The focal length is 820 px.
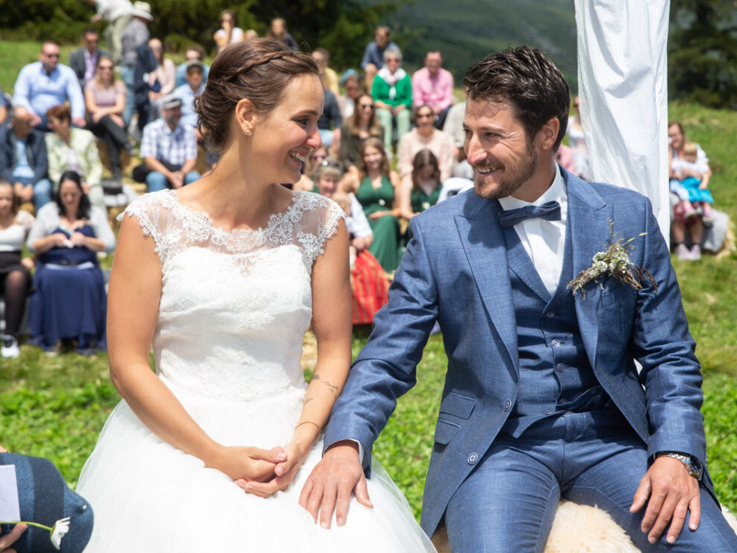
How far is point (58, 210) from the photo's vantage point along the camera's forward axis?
26.1ft

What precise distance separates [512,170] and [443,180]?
24.2 feet

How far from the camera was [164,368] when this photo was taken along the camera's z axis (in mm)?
3074

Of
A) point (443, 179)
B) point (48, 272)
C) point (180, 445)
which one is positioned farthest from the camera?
point (443, 179)

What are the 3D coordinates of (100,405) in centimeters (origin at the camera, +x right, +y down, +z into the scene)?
(-203, 98, 617)

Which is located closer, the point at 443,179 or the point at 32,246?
the point at 32,246

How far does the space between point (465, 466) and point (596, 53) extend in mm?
1836

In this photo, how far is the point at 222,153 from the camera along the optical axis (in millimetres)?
3146

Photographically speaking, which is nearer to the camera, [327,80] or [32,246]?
[32,246]

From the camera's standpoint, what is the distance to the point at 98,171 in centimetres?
1008

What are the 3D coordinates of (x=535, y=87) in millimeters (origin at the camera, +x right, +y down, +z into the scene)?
(622, -705, 3048)

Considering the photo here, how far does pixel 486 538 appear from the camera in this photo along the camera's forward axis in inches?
106

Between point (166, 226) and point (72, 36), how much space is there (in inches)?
1013

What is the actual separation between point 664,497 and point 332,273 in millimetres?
1410

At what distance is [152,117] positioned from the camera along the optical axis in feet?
41.7

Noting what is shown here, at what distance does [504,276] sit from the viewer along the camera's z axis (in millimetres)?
3032

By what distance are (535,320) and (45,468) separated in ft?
5.89

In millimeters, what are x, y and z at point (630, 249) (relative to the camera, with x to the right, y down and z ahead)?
(986, -104, 3113)

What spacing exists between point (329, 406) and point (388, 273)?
5628 millimetres

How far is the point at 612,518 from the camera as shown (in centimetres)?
287

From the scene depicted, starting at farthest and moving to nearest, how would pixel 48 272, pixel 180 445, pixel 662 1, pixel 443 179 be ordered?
pixel 443 179 → pixel 48 272 → pixel 662 1 → pixel 180 445

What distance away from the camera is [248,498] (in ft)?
8.49
